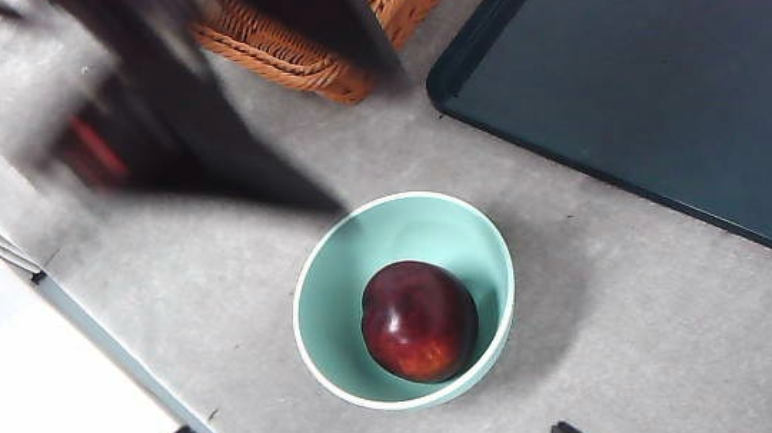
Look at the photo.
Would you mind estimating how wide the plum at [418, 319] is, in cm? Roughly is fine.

6 cm

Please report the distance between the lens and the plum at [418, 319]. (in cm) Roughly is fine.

32 cm

